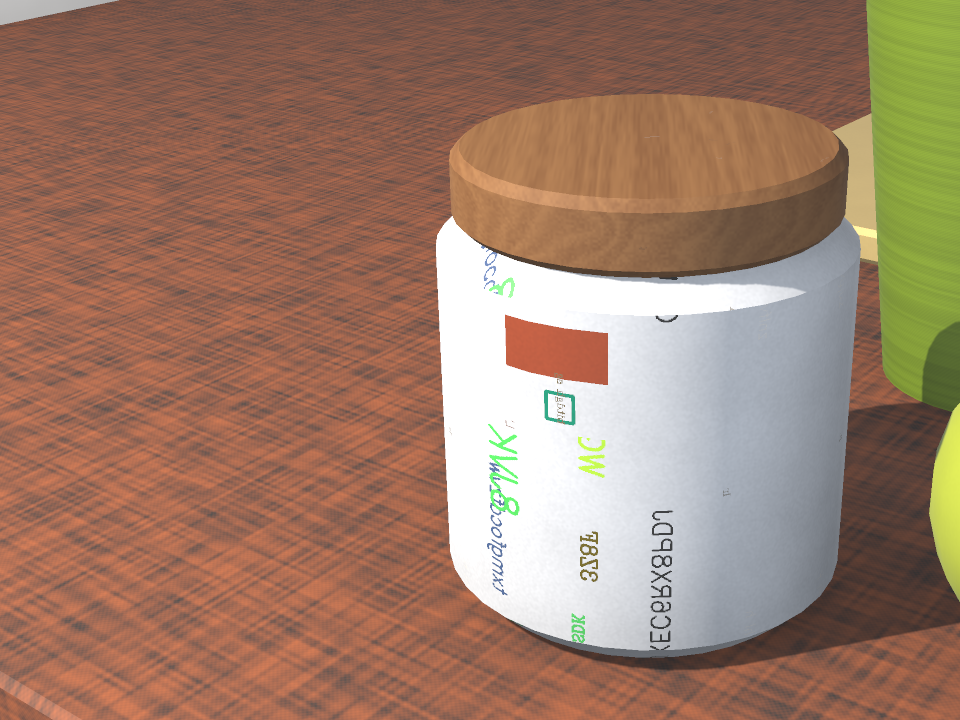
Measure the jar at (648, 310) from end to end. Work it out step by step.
Actual size ≈ 12.1 cm
Edges: (648, 94), (648, 657)
Size in pixels = 657 - 94 = 563 px
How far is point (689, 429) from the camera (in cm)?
27.6
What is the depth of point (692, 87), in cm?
73.3
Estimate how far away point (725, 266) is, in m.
0.268
